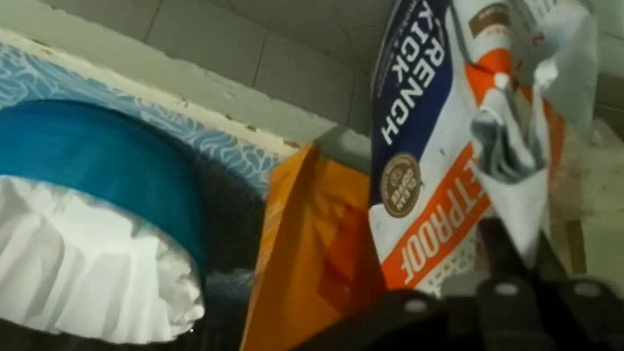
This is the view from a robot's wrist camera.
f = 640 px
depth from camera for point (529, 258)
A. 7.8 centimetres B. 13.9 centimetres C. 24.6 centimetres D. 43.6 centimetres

B

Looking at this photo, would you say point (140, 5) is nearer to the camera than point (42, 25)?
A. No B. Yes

A

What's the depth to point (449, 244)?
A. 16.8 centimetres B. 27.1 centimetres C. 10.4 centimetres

A

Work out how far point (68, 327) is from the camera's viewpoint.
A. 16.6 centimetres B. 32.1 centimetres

B

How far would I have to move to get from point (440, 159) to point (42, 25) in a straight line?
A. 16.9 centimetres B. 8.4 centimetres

A

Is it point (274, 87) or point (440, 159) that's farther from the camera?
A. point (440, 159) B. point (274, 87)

B

